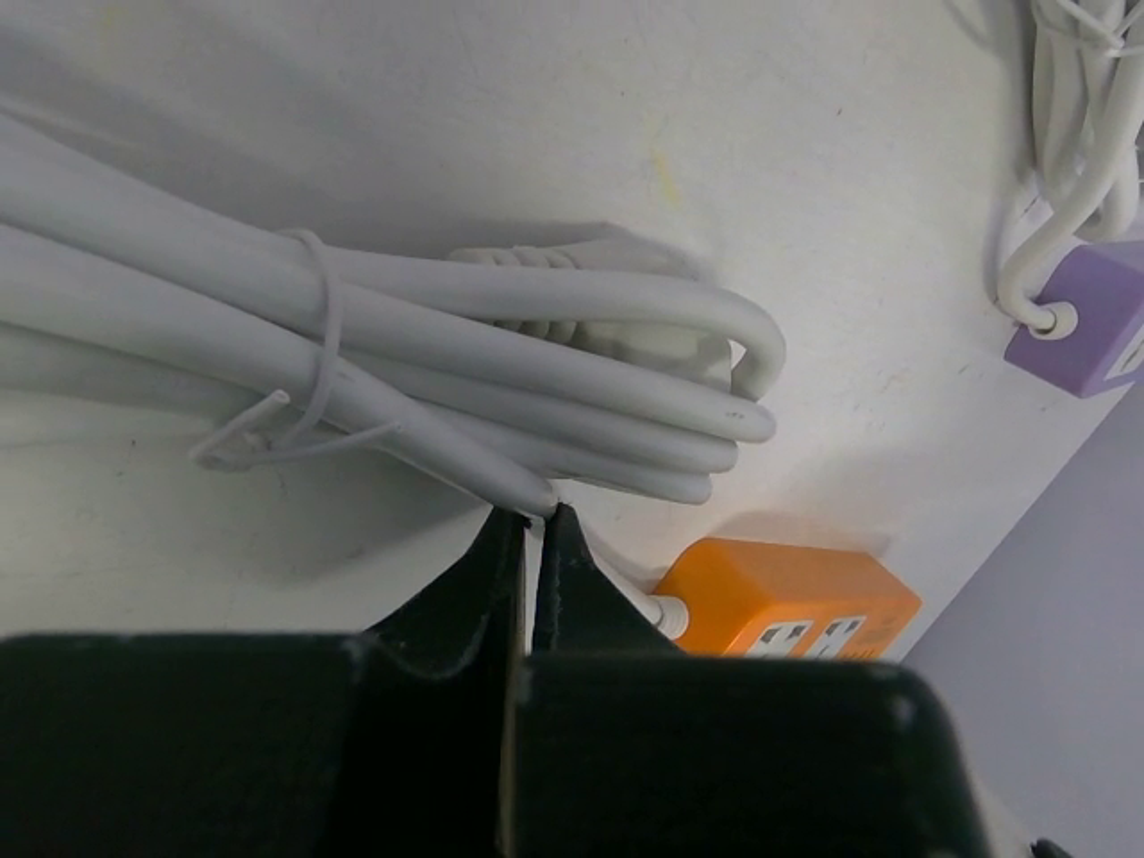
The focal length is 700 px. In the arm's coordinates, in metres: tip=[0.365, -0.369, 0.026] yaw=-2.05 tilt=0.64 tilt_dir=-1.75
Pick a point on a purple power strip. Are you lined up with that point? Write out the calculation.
Purple power strip: at (1098, 277)
Spot straight below the gripper: (512, 483)
Offset right in the picture ≈ 0.230 m
Offset up in the picture ≈ -0.007 m (measured in the arm's xy plane; from this camera angle, the point appears above the landing spot)
Picture right, in the arm's axes = (cos(yaw), sin(yaw)) = (cos(-2.05), sin(-2.05)) = (-0.461, -0.887)
Picture up, in the arm's axes = (-sin(yaw), cos(yaw)) = (0.887, -0.461)
Move = offset right · picture right + offset up · picture up = 0.230 · (-0.461, -0.887) + (-0.007) · (0.887, -0.461) = (-0.112, -0.201) m
Target = tip + move = (0.365, -0.369) + (-0.112, -0.201) = (0.253, -0.570) m
Length of the move = √((-0.112)² + (-0.201)²) = 0.230 m
Lined up (within 0.02 m)? 0.230 ≥ 0.02, so no
